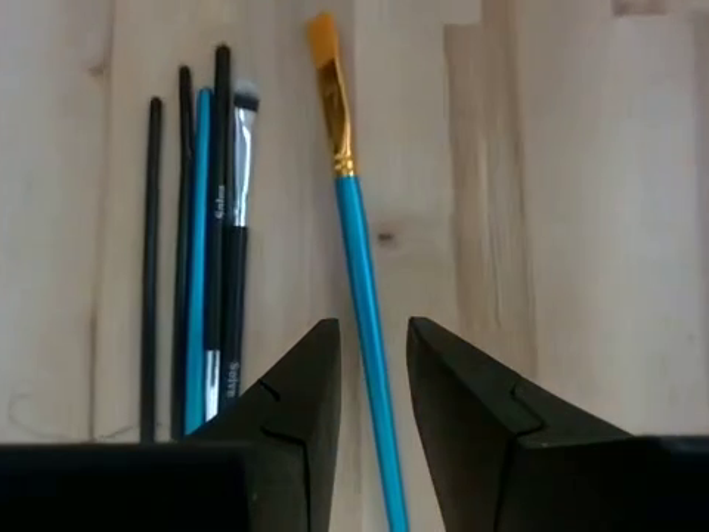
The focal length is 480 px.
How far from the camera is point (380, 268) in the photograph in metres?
0.163

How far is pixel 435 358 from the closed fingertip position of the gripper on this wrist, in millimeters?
22

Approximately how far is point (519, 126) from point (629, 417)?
10.2 cm

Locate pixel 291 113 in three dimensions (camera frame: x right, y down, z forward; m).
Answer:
(-0.022, -0.053, 0.166)

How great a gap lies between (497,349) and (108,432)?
135mm

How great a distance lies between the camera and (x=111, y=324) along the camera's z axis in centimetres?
16.4

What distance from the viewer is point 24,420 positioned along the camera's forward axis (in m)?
0.164

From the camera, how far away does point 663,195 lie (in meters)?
0.161

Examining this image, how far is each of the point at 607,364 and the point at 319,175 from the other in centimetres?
11.3

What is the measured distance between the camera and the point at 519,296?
0.161m

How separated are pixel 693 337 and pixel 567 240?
0.050 m

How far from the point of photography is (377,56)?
166 millimetres

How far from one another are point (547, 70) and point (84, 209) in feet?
0.547

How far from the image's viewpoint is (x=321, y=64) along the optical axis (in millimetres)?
165

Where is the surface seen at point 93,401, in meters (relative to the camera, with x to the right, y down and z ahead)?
(-0.091, 0.047, 0.163)

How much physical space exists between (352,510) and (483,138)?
132 mm

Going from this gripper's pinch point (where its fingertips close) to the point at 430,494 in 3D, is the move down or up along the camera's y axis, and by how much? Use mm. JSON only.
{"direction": "down", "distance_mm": 56}

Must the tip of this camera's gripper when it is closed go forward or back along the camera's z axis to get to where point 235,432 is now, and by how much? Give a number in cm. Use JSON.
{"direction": "back", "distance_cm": 4.9}

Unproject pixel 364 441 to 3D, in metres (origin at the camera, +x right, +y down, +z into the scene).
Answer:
(0.003, 0.058, 0.160)

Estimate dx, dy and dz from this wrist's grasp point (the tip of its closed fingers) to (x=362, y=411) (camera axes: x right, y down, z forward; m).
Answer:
(-0.004, 0.030, 0.051)

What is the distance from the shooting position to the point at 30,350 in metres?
0.165

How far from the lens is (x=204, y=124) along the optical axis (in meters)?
0.165
